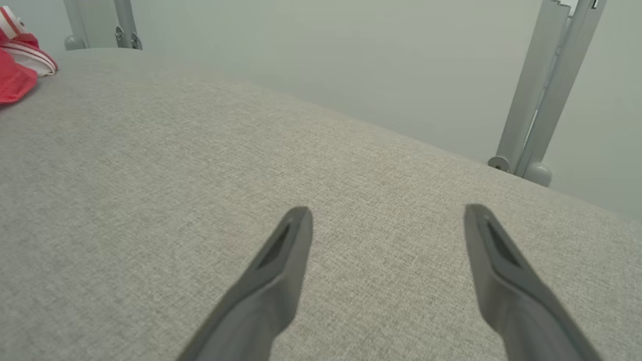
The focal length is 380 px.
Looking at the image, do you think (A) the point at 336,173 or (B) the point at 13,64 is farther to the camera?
(B) the point at 13,64

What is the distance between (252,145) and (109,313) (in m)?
0.15

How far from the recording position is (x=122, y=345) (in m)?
0.16

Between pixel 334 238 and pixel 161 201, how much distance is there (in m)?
0.10

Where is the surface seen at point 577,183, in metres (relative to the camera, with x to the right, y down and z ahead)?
(0.358, 0.004, 0.489)

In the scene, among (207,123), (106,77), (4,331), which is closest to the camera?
(4,331)

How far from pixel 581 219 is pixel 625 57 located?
299mm

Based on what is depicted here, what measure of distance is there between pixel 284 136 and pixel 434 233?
149 mm

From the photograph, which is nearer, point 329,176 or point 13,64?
point 329,176

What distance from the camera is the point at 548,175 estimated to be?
50.8 cm

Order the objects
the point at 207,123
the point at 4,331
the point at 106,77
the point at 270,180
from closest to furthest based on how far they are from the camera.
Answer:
the point at 4,331 < the point at 270,180 < the point at 207,123 < the point at 106,77

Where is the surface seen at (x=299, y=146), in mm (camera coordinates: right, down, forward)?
(-15, -26, 294)

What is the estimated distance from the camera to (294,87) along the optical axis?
0.69 m

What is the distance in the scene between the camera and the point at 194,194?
0.789 feet

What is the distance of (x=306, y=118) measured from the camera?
341 mm

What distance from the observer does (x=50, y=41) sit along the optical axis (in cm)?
89.9

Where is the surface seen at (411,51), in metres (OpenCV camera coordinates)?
(0.131, -0.186, 0.541)

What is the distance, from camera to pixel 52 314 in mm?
170

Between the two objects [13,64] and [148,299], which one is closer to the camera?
[148,299]

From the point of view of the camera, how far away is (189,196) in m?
0.24

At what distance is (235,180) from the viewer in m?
0.25

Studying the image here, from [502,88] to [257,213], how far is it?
16.33 inches

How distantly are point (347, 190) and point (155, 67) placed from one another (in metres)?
0.30
